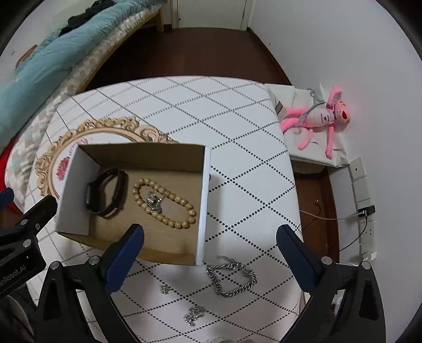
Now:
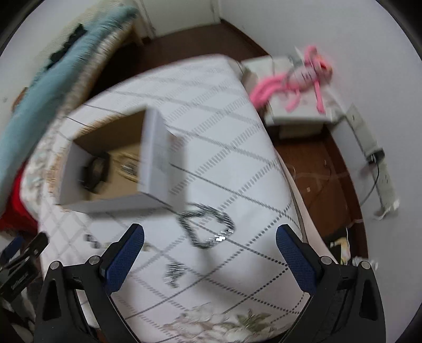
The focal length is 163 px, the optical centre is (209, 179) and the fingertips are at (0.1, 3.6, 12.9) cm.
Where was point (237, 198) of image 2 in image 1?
[263, 256]
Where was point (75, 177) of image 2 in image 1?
[80, 196]
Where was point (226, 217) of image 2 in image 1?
[250, 271]
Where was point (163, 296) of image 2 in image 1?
[179, 332]
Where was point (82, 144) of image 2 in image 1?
[92, 153]
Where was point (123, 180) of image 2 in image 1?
[141, 212]
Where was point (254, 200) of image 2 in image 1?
[277, 259]
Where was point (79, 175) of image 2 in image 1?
[84, 194]
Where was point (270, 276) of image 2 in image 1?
[276, 317]
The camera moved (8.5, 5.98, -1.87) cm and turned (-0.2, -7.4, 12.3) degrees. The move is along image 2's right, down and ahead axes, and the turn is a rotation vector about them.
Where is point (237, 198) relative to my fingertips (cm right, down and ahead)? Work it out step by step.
Same point in image 1: (263, 256)
Lens distortion: too large to triangulate
Estimated depth ≈ 20.3 cm
Right of the camera ≈ 3.6 cm
Down from the camera ≈ 2.5 cm
Offset = (right, down, depth) - fingertips = (3.6, 2.5, 20.3) - (0.1, 3.6, 12.9) = (3.5, -1.1, 7.4) cm
Between the fingers? no
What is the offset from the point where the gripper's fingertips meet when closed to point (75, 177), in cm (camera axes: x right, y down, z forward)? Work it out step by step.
Same point in image 1: (80, 196)
Lens distortion: too large to triangulate
Estimated depth ≈ 20.8 cm
Right of the camera ≈ -23.0 cm
Down from the camera ≈ -0.2 cm
Offset = (right, down, depth) - fingertips = (-23.0, -0.2, 20.8) - (0.1, 3.6, 12.9) = (-23.1, -3.8, 7.9) cm
Between the fingers? no
